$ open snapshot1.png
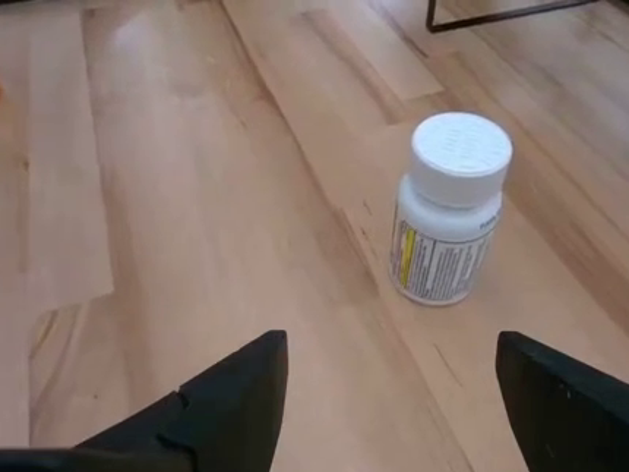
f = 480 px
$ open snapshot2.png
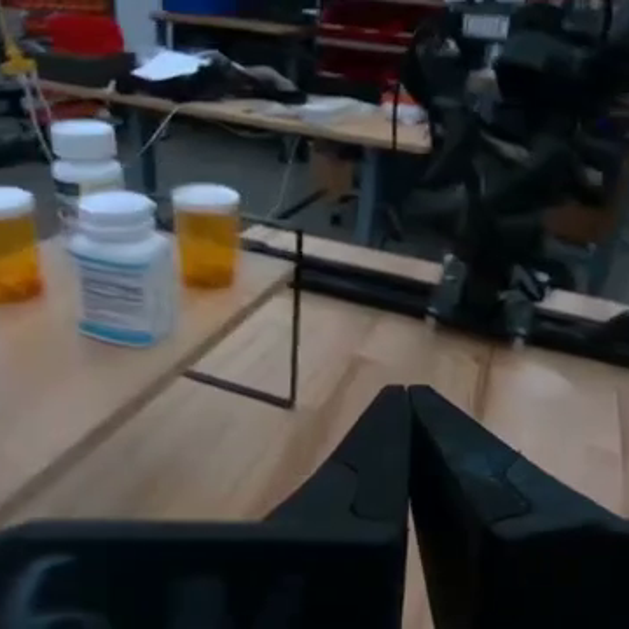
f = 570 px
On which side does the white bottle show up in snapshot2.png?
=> left
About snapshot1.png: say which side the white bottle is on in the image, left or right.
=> right
